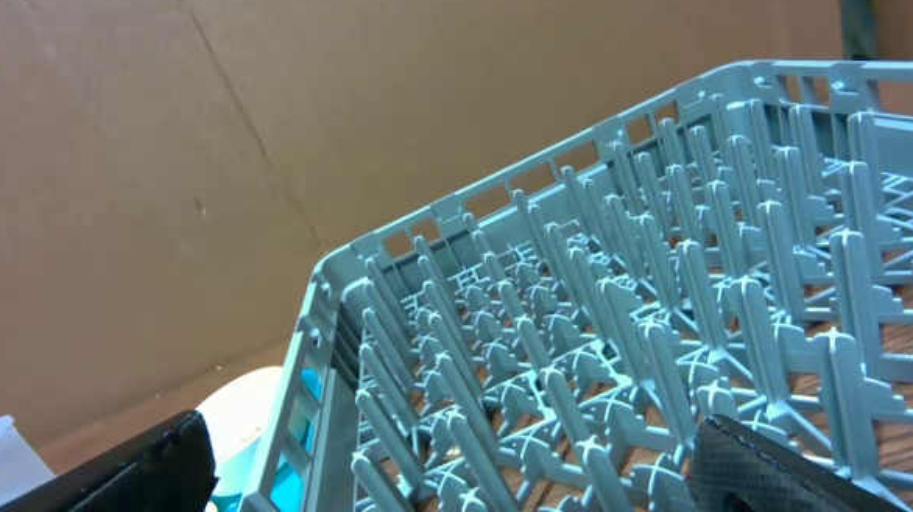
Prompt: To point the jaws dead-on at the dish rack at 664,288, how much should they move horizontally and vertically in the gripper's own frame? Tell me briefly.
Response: Move 15.3 centimeters right and 10.3 centimeters down.

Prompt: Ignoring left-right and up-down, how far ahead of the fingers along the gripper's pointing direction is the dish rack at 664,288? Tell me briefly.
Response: Estimated 25.1 centimeters.

